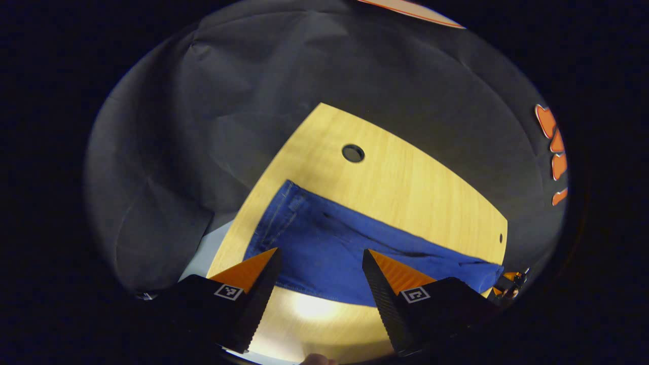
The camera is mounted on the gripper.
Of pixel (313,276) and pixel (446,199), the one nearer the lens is pixel (313,276).
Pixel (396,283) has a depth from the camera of 80 mm.
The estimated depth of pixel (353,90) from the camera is 379 mm.
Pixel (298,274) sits 247 mm from the camera.
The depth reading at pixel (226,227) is 924 mm.
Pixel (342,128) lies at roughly 447 mm from the camera.
